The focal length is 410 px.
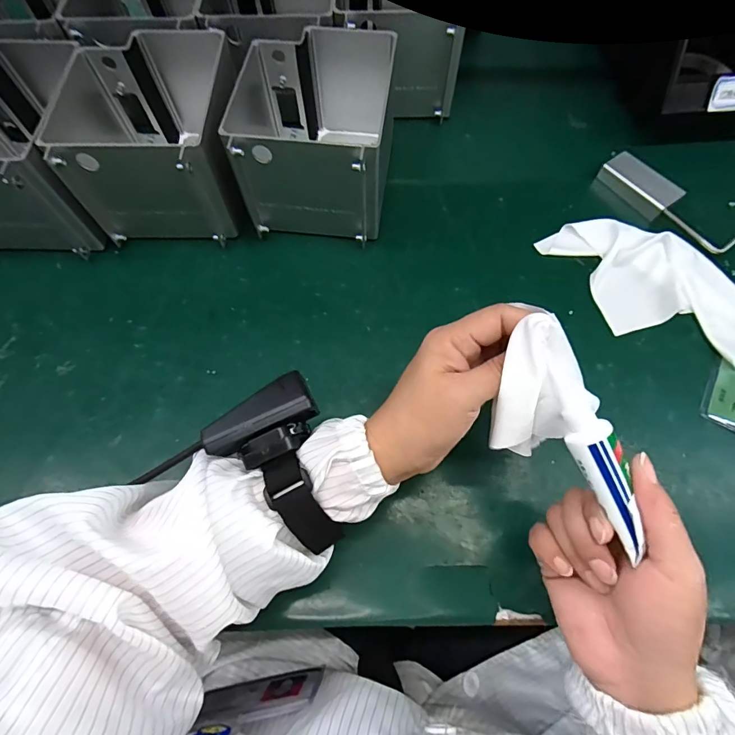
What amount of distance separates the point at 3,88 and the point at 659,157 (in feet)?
2.17

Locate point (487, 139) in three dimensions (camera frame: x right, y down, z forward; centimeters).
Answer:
(13.6, -25.8, 46.9)

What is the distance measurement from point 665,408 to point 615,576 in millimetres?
184

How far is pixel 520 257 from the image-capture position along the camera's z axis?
1.327 ft

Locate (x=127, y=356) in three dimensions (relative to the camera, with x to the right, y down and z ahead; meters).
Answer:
(-0.216, -0.010, 0.372)

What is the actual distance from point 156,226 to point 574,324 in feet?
1.33

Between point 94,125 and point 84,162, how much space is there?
119 millimetres

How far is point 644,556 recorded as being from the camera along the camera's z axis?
21.6 cm

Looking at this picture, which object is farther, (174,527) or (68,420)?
(68,420)

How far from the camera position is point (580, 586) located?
245 mm

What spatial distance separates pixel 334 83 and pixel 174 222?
220mm

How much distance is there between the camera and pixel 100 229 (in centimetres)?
39.7

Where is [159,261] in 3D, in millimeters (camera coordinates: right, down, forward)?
(-209, -106, 417)

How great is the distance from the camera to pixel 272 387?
10.44 inches

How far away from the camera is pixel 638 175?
42.0 cm

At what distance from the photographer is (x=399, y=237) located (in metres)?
0.41

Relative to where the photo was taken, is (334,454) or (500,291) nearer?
(334,454)

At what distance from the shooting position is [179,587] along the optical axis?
211 mm

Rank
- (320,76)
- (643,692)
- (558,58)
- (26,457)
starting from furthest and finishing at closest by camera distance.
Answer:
1. (558,58)
2. (320,76)
3. (26,457)
4. (643,692)

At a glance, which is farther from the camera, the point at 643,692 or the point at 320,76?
the point at 320,76

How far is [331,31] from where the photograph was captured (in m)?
0.38

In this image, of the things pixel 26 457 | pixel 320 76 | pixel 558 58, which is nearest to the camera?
pixel 26 457

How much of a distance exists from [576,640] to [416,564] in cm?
10.7
